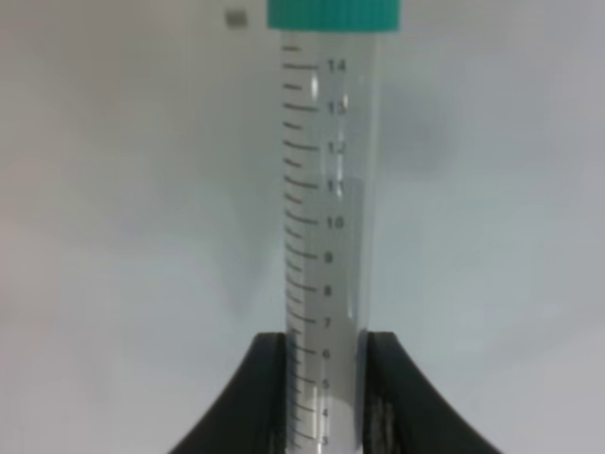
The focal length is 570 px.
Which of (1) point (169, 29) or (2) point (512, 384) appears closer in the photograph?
(1) point (169, 29)

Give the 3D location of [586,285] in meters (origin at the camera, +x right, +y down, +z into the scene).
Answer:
(0.084, 0.017, 0.174)

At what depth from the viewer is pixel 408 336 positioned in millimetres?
176

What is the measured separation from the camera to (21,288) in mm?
167

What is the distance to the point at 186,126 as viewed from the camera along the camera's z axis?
0.155 meters

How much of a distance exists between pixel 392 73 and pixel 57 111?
0.291ft

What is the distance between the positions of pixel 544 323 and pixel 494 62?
0.261ft

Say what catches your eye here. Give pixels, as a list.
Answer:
- eighth test tube [326, 237]

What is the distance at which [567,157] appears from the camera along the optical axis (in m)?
0.162

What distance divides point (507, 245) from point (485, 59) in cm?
5.3

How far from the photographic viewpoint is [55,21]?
0.477ft

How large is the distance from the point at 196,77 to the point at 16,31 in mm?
45

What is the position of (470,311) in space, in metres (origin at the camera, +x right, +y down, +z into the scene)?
(0.050, 0.025, 0.175)

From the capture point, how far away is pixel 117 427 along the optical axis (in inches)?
7.13

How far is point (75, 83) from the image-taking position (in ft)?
0.493

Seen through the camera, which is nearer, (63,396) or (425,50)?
(425,50)

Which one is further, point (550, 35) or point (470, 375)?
point (470, 375)

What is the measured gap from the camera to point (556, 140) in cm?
16.0
